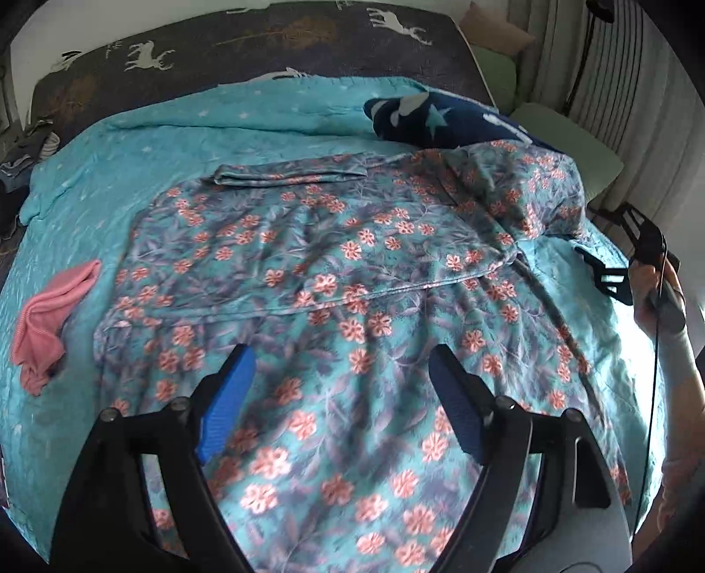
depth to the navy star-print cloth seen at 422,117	34.2 cm.
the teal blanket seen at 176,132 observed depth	51.1 cm.
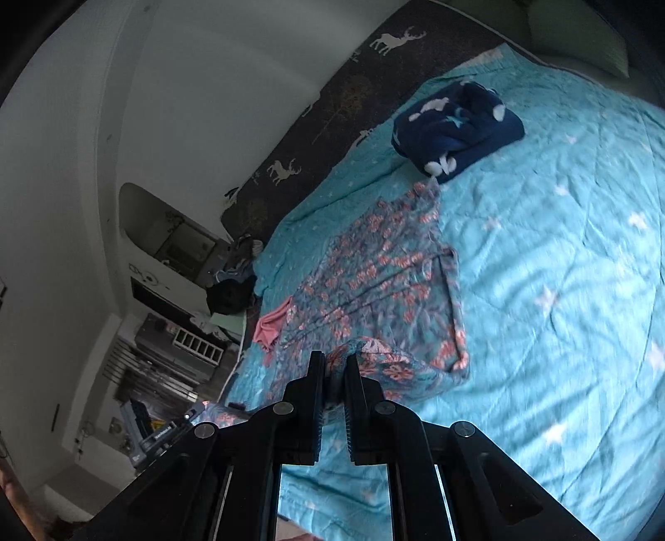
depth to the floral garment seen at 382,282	35.9 cm.
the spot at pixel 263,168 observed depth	139.9 cm.
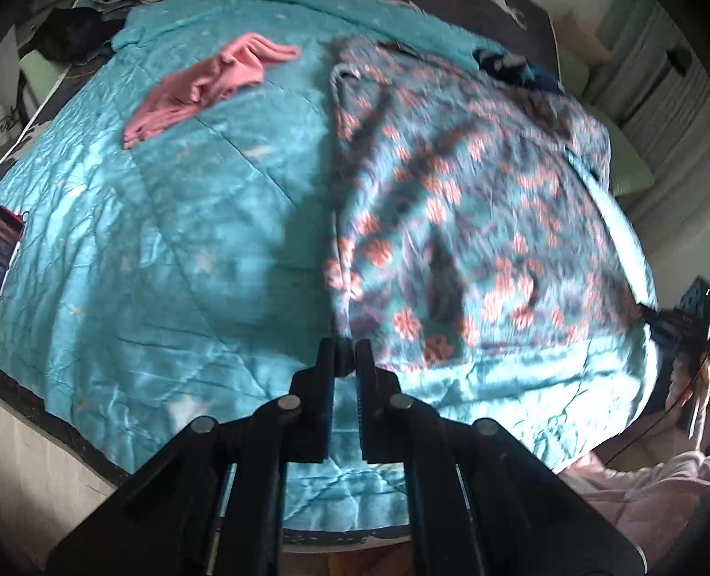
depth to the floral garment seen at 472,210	19.2 cm.
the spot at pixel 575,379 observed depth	16.0 cm.
